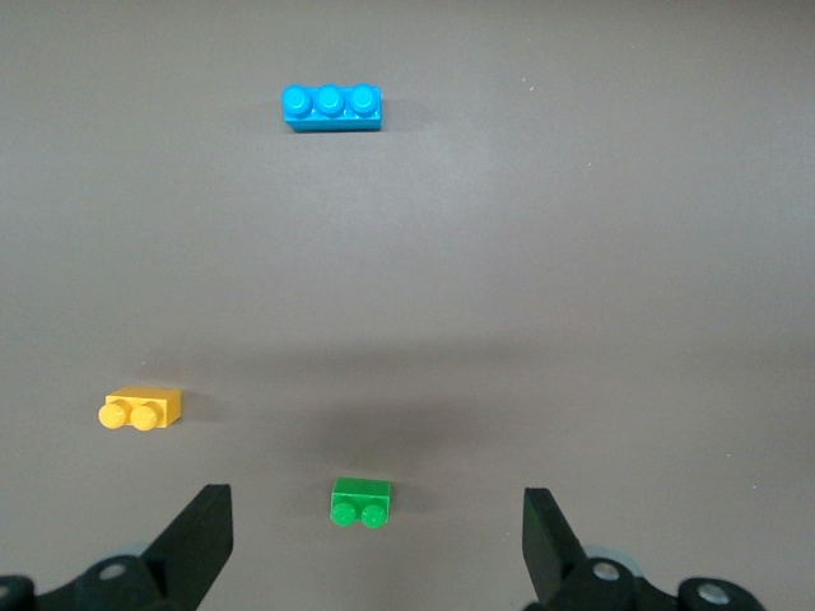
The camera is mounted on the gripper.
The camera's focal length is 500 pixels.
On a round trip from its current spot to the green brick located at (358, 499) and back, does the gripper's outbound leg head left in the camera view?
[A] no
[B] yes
B
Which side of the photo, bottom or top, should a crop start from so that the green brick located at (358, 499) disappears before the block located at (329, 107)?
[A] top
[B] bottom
B
